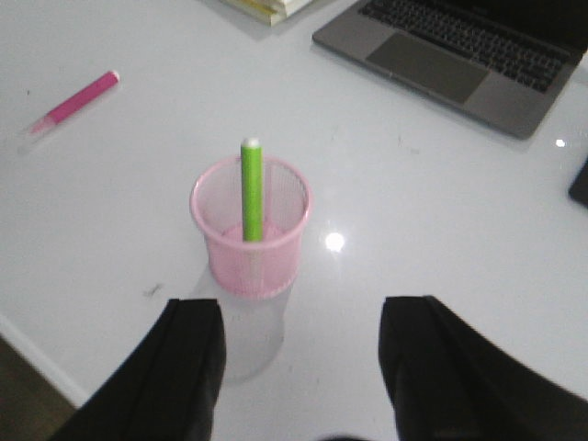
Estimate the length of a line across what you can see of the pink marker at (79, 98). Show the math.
Real size ~ 12.9 cm
Edge pixels: (21, 141), (117, 72)
Apparent size = sqrt((117 - 21)**2 + (141 - 72)**2) = 118 px
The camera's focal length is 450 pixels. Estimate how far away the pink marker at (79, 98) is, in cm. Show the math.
Distance = focal length * real size / apparent size = 450 * 12.9 / 118 = 49.2 cm
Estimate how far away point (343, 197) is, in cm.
46.1
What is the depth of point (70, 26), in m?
0.603
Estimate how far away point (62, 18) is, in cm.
61.2
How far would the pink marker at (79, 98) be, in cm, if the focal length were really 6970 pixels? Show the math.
Distance = focal length * real size / apparent size = 6970 * 12.9 / 118 = 762.0 cm
